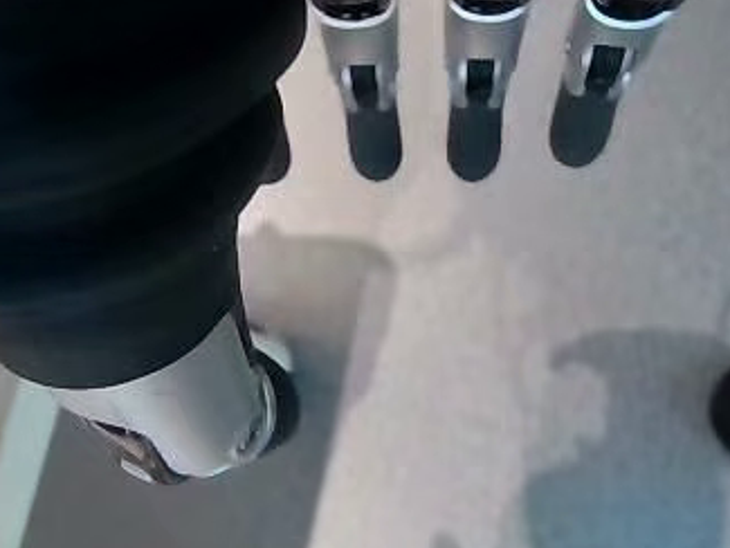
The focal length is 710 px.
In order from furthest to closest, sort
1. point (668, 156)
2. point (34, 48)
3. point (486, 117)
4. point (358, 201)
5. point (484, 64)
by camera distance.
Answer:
point (358, 201) → point (668, 156) → point (486, 117) → point (484, 64) → point (34, 48)

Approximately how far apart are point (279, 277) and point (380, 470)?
0.19 m

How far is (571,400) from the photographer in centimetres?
45.5

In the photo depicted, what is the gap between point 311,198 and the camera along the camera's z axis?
602mm

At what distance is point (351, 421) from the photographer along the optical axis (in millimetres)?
525

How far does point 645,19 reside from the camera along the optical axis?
0.13 meters

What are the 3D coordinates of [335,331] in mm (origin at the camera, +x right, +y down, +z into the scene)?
(-22, 45, 553)

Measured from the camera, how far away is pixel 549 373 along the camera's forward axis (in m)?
0.46

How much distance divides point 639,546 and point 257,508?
282 mm

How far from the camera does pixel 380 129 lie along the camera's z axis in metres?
0.17

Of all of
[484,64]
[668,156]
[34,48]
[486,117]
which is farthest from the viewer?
[668,156]

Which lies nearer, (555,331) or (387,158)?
(387,158)

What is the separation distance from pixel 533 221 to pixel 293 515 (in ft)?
0.92

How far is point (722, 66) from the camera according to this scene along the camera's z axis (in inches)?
18.07

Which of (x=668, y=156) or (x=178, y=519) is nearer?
(x=668, y=156)

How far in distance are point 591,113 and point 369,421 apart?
0.38m

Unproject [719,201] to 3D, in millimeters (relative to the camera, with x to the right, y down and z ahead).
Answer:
(223, -46, 442)

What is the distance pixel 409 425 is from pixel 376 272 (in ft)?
0.40

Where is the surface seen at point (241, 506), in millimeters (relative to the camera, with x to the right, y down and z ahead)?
(-97, 183, 554)

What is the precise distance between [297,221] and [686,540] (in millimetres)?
375

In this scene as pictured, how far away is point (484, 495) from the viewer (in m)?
0.46

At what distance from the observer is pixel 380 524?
0.49 meters

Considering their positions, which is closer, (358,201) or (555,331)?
(555,331)
